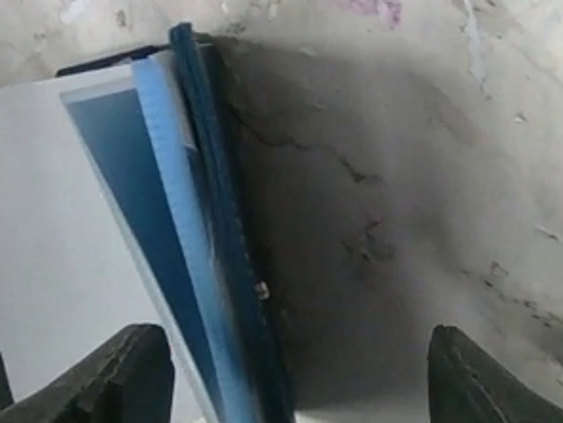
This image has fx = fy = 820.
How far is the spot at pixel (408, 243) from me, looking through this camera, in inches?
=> About 6.8 inches.
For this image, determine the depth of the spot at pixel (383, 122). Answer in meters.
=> About 0.169 meters.
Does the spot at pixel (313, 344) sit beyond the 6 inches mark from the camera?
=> Yes.
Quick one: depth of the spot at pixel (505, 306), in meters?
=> About 0.157 meters.
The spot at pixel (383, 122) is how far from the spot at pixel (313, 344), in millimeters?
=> About 67 millimeters.
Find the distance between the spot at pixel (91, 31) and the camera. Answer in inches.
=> About 10.0 inches.
